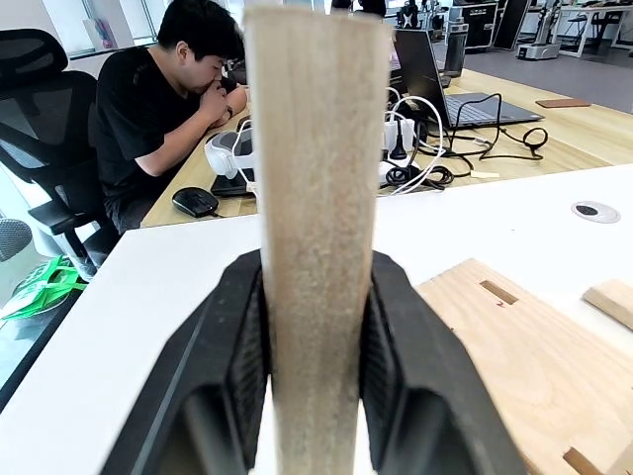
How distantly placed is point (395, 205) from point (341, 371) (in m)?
0.484

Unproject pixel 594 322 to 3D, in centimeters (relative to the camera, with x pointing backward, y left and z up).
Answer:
(-29.9, -28.0, -7.7)

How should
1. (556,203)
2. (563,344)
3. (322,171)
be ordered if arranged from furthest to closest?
(556,203), (563,344), (322,171)

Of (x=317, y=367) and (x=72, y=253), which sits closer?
(x=317, y=367)

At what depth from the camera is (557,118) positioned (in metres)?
0.792

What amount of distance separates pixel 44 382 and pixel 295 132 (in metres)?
0.422

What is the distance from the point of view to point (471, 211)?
0.482 meters

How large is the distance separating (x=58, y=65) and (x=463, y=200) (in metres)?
1.413

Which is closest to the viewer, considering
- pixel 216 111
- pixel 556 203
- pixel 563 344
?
pixel 563 344

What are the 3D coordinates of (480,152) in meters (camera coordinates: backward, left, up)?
(-0.665, -0.367, 0.203)

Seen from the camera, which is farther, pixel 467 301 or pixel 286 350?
pixel 467 301

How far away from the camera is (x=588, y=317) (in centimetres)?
30.4

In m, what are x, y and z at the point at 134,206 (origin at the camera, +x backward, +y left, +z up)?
(-0.975, 0.584, 0.124)

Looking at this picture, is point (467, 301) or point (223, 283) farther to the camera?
point (467, 301)

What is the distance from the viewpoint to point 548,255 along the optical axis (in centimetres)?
38.3

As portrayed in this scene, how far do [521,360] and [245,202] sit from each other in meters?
0.507

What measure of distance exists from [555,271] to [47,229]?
3.914 feet

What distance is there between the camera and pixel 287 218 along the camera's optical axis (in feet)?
0.203

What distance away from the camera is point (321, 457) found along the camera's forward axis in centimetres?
8.5

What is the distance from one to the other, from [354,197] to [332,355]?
0.038 m

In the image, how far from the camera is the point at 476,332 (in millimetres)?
279

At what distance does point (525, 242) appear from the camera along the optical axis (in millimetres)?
408

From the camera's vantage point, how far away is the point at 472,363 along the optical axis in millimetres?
56
